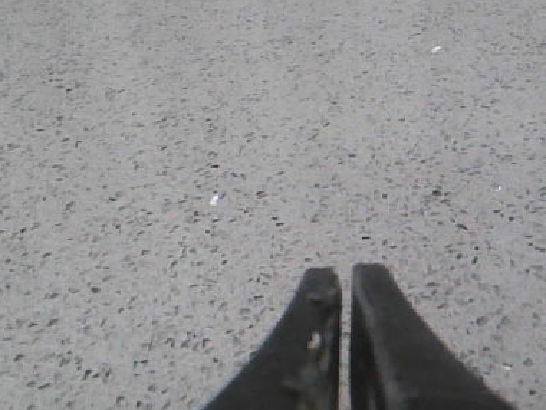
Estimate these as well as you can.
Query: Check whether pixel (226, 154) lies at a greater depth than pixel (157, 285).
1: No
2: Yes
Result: 2
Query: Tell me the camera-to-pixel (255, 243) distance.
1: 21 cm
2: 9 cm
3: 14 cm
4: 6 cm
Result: 1
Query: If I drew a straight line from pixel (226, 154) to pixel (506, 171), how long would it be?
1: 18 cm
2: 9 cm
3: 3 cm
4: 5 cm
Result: 2
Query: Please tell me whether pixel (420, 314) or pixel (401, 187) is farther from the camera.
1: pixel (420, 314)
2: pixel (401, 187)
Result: 2
